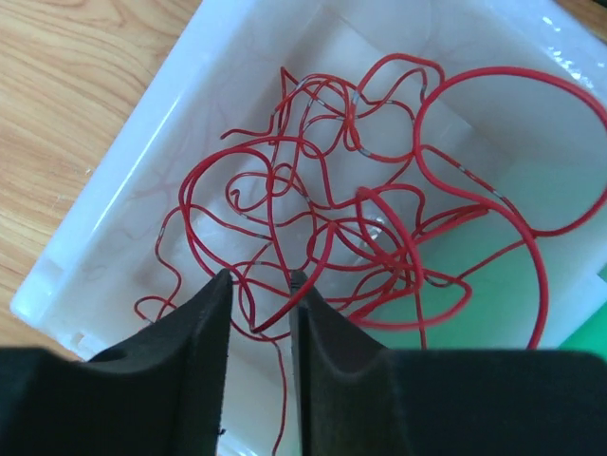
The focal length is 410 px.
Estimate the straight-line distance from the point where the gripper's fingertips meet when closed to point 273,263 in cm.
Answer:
3.3

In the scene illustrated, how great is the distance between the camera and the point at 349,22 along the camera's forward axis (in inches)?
6.44

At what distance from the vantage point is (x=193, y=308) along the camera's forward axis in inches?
4.00

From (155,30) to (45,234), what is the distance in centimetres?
10.6

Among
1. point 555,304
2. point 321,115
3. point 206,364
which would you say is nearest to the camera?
point 206,364

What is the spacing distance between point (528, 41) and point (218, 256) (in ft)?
0.45

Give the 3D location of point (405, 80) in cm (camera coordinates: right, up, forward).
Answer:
(4.1, 6.0, 16.8)

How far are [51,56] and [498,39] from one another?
17.2 cm

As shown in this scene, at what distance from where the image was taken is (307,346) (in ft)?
0.26

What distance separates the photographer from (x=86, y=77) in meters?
0.17

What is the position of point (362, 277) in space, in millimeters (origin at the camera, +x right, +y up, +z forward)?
(25, -21, 179)

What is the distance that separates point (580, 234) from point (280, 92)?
0.380 feet

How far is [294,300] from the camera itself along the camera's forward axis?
111mm

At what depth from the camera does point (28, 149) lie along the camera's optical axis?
176 millimetres

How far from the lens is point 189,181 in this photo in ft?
0.54

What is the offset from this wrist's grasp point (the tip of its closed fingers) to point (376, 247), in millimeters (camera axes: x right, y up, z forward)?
(45, 11, 22)

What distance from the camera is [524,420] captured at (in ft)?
0.10

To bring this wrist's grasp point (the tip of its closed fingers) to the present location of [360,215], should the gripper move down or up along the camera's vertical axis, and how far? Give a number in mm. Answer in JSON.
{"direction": "up", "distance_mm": 24}

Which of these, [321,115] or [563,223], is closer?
[563,223]

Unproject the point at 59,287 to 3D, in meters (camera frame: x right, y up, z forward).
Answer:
(-0.069, -0.017, 0.111)

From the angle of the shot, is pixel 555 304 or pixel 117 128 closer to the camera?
pixel 555 304

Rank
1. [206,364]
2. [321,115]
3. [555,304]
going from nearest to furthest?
1. [206,364]
2. [555,304]
3. [321,115]

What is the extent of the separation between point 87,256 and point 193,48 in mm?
63

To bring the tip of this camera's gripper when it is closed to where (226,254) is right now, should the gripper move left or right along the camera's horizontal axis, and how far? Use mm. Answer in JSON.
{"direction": "left", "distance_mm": 20}

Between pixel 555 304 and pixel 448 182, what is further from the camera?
pixel 448 182

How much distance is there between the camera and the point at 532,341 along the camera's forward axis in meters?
0.10

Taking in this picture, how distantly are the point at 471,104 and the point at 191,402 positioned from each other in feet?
0.47
